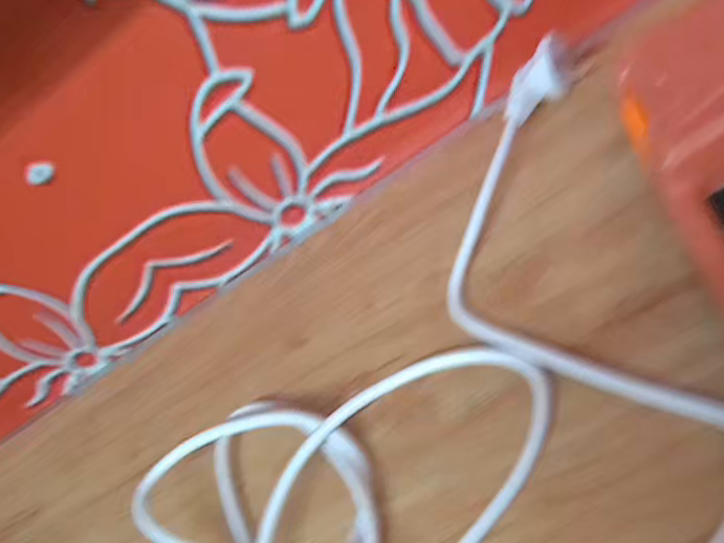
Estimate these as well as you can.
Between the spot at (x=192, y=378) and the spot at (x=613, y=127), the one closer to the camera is the spot at (x=613, y=127).
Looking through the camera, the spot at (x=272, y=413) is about 41 cm away.
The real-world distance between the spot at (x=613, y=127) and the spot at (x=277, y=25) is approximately 25 cm.
